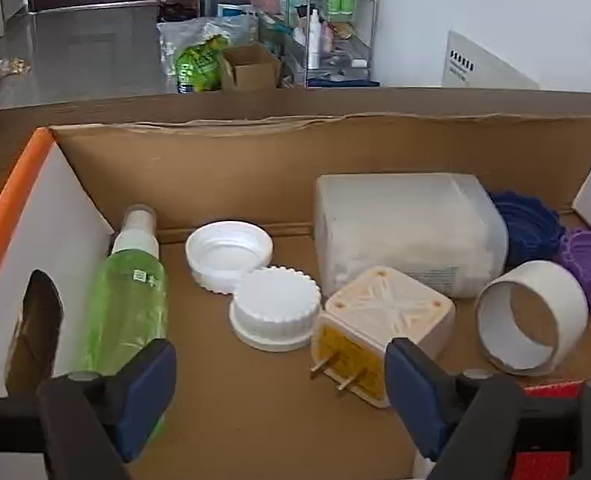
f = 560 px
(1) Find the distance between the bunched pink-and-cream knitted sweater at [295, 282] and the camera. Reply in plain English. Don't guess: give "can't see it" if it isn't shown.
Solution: can't see it
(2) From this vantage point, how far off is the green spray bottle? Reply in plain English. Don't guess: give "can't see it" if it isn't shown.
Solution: I'd say 22 cm.
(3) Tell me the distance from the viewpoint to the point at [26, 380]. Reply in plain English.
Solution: The camera is 16 cm from the point at [26, 380].
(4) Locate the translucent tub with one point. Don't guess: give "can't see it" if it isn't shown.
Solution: [406, 228]
